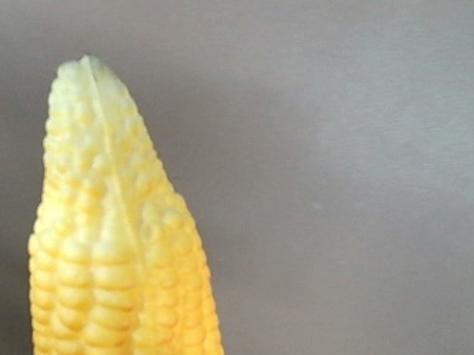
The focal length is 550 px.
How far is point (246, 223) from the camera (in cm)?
31.7
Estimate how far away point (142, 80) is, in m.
0.31
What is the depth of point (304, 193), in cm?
30.9
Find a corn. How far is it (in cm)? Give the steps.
Location: (126, 328)
Edges: (34, 321), (212, 300)
Size in the image = √((212 - 34)² + (321 - 300)²) = 179 px
Real size ≈ 4.0 cm
Distance = focal length × real size / size in the image = 550 × 4.0 / 179 = 12.3 cm
